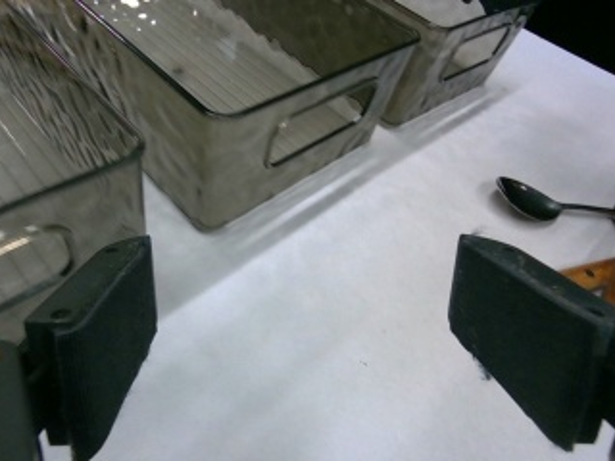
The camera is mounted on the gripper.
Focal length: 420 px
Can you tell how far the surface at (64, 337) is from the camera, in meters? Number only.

0.058

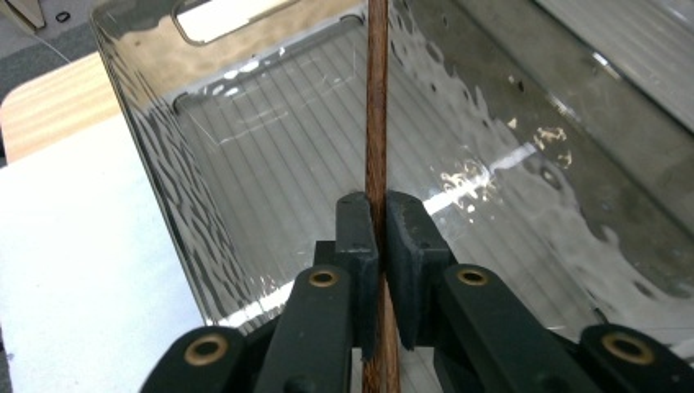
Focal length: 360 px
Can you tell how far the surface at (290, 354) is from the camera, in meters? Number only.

0.052

